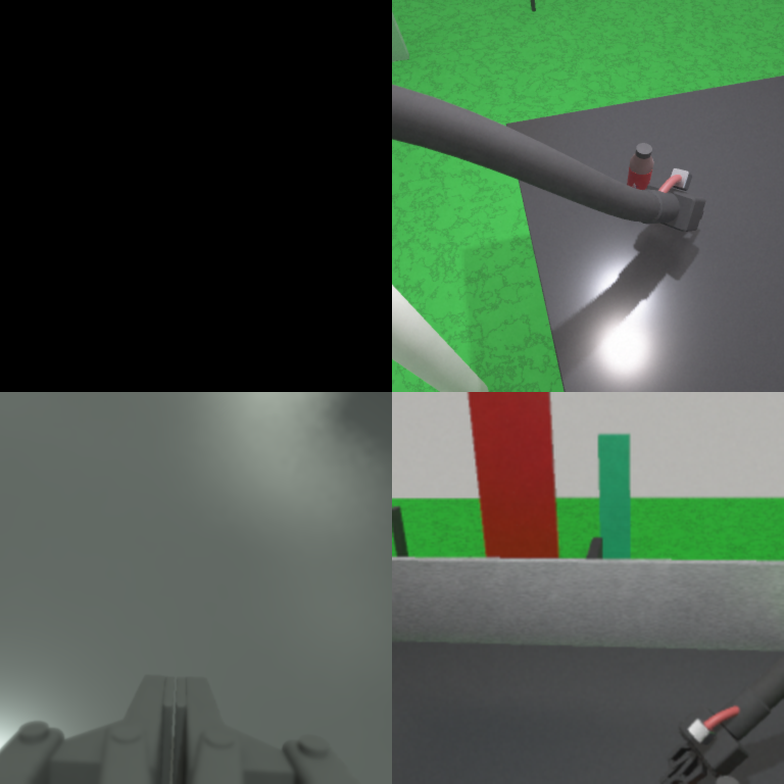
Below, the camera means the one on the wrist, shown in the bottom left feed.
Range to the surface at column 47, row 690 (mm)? ~113 mm.
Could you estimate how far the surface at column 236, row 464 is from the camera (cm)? ~22.9 cm.
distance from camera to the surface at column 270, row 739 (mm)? ~128 mm.
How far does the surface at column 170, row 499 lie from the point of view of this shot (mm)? ~188 mm.
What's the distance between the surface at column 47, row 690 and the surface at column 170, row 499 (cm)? ~11.0 cm.
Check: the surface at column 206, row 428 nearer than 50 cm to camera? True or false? True.
